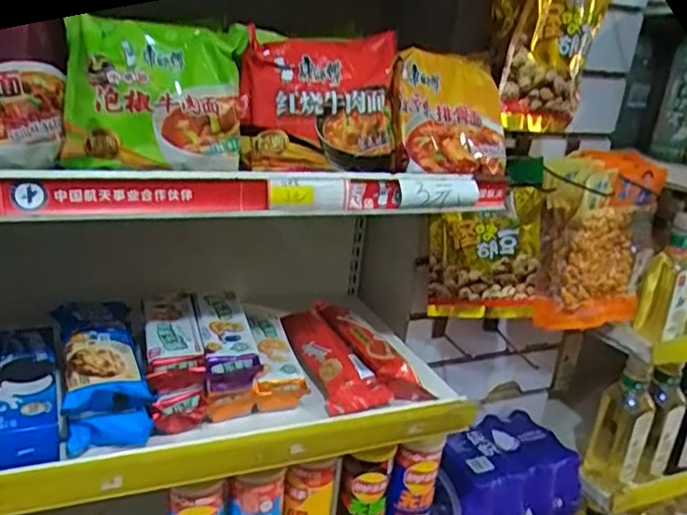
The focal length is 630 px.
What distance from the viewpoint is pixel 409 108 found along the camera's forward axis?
61.8 centimetres

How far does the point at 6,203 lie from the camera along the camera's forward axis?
50.1 cm

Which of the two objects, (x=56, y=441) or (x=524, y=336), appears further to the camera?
(x=524, y=336)

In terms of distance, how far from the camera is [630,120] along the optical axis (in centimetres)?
103.6

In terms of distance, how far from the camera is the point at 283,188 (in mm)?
561

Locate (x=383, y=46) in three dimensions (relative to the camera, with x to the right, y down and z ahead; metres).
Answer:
(0.039, -0.201, 0.600)

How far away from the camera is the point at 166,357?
2.095ft

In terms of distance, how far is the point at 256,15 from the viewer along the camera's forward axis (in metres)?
0.592

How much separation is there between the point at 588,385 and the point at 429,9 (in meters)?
0.951

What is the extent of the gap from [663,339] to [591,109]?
0.377 metres

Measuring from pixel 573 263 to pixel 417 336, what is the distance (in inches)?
10.09

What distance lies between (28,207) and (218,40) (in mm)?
212

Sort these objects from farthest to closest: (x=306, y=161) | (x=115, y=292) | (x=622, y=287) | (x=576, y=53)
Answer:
(x=622, y=287) → (x=115, y=292) → (x=576, y=53) → (x=306, y=161)

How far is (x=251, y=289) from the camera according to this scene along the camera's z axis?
3.203 ft

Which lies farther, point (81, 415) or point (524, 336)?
point (524, 336)

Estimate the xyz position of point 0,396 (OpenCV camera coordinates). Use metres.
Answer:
(-0.342, 0.139, 0.627)

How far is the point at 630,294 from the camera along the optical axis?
991 mm

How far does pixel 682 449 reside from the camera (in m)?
1.130

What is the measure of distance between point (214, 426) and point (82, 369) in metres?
0.152

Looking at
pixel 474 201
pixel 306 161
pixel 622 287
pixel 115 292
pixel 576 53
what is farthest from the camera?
pixel 622 287

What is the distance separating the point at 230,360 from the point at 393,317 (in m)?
0.451

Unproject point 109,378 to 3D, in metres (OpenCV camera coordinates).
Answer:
(-0.228, 0.118, 0.612)

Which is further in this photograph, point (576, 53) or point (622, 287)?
point (622, 287)
